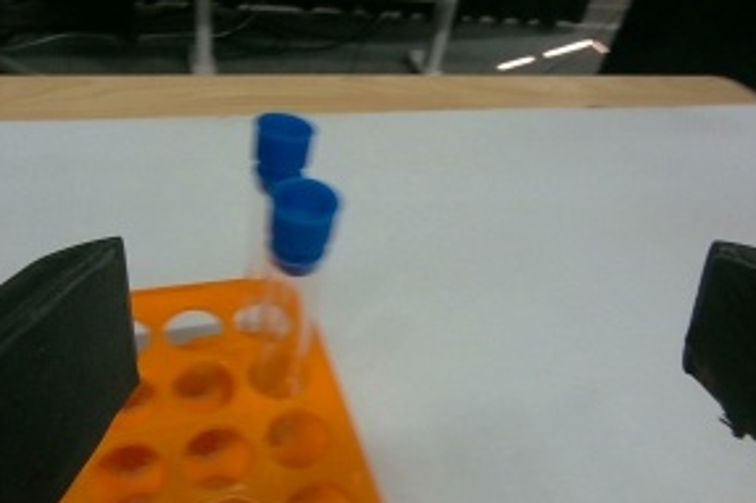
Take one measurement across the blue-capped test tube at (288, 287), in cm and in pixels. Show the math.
Real span: about 1.3 cm
Edge pixels: (264, 284), (316, 291)
Span in the image = sqrt((316 - 264)^2 + (291 - 284)^2) = 52 px
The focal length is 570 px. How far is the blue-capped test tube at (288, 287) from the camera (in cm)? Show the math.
Depth = focal length * real span / span in the image = 570 * 1.3 / 52 = 14.2 cm
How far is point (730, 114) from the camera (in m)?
0.525
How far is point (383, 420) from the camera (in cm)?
22.5
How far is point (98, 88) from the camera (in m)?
0.410
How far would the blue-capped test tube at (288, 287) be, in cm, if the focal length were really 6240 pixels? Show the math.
Depth = focal length * real span / span in the image = 6240 * 1.3 / 52 = 156.0 cm
